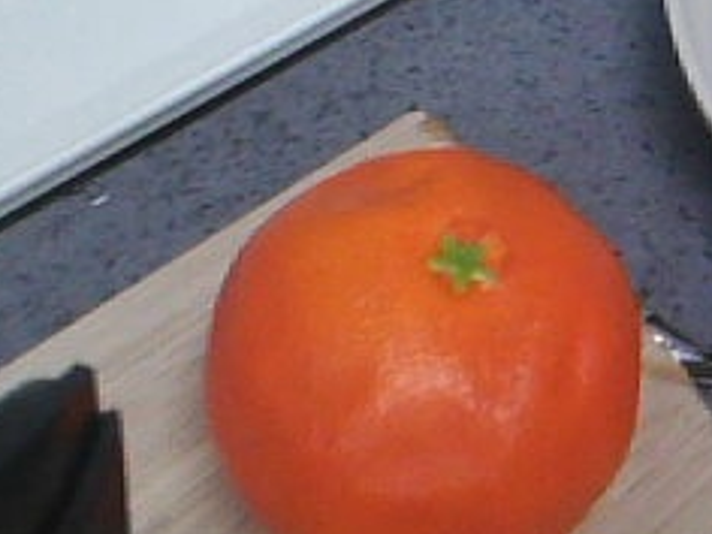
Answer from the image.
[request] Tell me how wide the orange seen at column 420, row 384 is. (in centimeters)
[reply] 6.9 cm
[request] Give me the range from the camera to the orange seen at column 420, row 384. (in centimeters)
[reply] 22.0 cm
